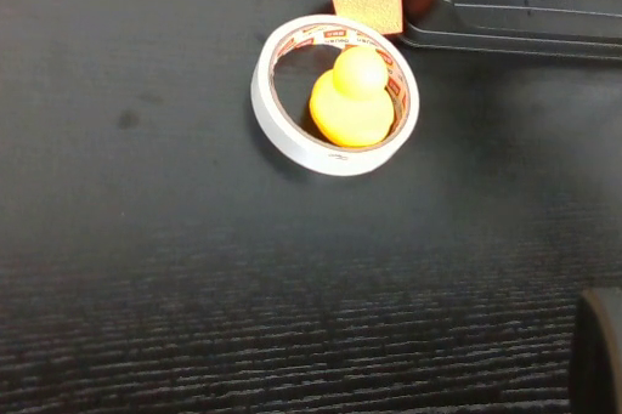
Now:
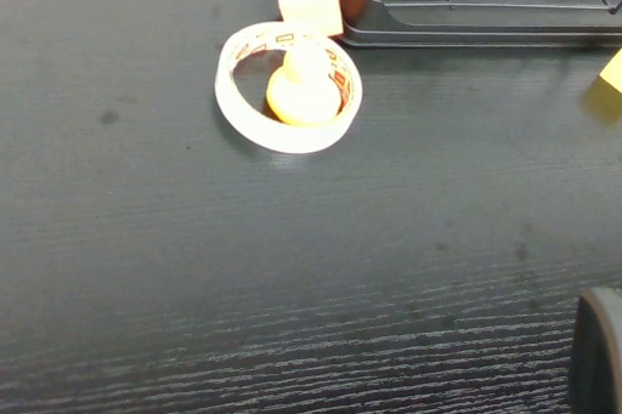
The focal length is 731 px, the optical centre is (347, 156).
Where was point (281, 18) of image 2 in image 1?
[333, 10]
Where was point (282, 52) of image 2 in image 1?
[331, 49]
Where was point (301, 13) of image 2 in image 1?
[357, 6]
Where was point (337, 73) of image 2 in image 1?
[391, 81]
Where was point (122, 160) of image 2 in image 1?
[139, 173]
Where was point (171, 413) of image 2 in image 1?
out of view
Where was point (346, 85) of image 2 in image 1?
[401, 97]
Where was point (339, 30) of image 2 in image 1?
[398, 29]
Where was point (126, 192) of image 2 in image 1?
[141, 213]
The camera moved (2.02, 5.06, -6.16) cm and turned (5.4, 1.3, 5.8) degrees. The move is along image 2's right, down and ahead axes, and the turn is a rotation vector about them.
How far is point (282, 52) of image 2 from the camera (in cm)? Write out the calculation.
Match in image 1: (331, 49)
Lens distortion: small
Without the rotation = (331, 49) rotated by (-5.4, -1.3, -5.8) degrees = (307, 121)
Disparity in y = 121 - 52 = 69 px
Pixels from centre = 121 - 156 = -35 px
Depth = (focal length × move down - pixels from centre × move ahead) / disparity = (731 × 5.06 - (-35) × (-6.16)) / 69 = (3698.86 - 215.6) / 69 = 3483.26 / 69 = 50.5 cm
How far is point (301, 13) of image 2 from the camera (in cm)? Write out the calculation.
Match in image 1: (357, 6)
Lens distortion: small
Without the rotation = (357, 6) rotated by (-5.4, -1.3, -5.8) degrees = (329, 77)
Disparity in y = 77 - 13 = 64 px
Pixels from centre = 77 - 156 = -79 px
Depth = (focal length × move down - pixels from centre × move ahead) / disparity = (731 × 5.06 - (-79) × (-6.16)) / 64 = (3698.86 - 486.64) / 64 = 3212.22 / 64 = 50.2 cm
